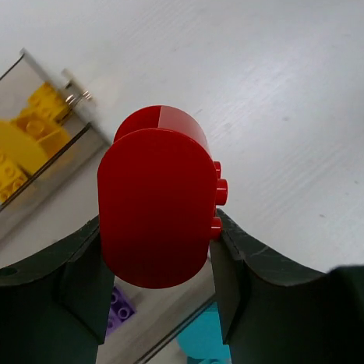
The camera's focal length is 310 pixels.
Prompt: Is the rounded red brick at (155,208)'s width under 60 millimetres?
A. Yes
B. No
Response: A

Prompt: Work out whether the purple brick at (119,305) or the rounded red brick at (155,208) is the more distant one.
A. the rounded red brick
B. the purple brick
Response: B

